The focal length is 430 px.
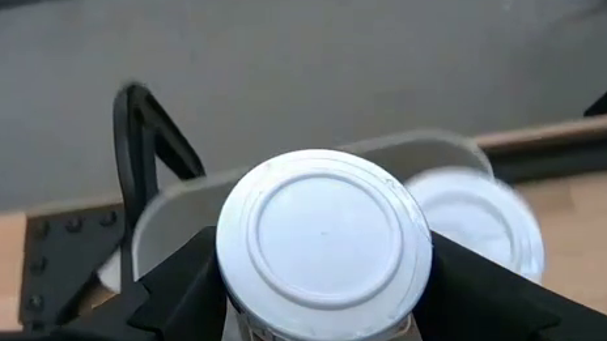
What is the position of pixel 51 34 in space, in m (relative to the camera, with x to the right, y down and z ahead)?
(-0.857, -0.464, 1.382)

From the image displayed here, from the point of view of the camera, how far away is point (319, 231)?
8.8 centimetres

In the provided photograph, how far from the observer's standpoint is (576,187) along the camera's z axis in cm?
22.9

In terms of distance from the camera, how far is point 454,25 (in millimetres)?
1252

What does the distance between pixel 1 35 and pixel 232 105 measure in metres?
0.910

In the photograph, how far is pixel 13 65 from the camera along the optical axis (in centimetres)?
135.1

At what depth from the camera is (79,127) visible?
1240mm

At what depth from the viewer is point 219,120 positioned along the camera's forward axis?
1205 mm

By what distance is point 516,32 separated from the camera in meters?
1.226

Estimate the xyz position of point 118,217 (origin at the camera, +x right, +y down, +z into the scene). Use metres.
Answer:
(-0.099, 0.025, 0.219)

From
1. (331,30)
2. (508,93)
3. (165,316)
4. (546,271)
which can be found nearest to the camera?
(165,316)

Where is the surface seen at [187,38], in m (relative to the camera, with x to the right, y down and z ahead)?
(-0.367, -0.417, 1.320)

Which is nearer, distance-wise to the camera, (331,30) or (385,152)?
(385,152)

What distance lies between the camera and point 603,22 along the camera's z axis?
1210 mm

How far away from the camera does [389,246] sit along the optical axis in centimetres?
8.8

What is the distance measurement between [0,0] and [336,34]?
4.042 ft

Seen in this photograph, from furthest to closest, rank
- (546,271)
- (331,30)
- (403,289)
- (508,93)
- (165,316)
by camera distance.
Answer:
1. (331,30)
2. (508,93)
3. (546,271)
4. (403,289)
5. (165,316)

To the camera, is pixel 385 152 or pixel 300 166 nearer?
pixel 300 166

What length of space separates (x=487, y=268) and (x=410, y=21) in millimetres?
1302

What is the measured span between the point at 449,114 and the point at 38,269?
109.8 centimetres

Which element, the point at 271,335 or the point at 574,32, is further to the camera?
the point at 574,32

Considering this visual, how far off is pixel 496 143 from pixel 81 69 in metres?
1.397
